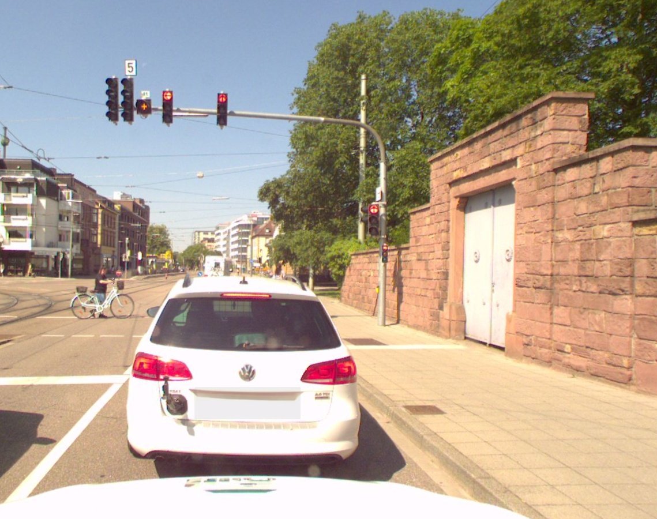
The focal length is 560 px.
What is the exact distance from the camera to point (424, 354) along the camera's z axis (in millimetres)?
9871

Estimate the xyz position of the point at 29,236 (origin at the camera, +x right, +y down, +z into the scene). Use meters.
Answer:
(-36.85, -2.77, 63.30)

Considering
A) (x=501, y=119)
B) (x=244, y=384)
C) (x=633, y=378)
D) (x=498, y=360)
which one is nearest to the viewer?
(x=244, y=384)

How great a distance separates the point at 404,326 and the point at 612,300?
301 inches

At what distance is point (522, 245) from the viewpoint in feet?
30.8

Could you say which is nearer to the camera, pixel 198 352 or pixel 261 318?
pixel 198 352

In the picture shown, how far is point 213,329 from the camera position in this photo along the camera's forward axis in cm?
362

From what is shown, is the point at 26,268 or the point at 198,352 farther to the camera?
the point at 26,268

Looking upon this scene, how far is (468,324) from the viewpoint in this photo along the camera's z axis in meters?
11.9

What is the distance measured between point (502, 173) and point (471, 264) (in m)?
2.27

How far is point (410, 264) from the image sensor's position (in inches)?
581

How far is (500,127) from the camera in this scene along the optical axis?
10223 millimetres

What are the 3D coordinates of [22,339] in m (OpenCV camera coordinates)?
(-6.35, 1.65, 10.60)

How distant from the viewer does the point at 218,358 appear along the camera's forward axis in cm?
360

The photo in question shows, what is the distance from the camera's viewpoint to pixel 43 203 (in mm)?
65337

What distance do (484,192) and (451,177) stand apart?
1018 mm

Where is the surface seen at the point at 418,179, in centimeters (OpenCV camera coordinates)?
(292, -276, 2055)

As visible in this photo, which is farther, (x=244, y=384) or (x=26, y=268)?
(x=26, y=268)

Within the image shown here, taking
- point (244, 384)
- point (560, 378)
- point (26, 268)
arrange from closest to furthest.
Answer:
point (244, 384) < point (560, 378) < point (26, 268)

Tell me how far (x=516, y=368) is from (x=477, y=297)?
10.5ft

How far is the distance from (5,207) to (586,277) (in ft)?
236

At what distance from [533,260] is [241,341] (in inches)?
252

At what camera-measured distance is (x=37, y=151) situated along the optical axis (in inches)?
719
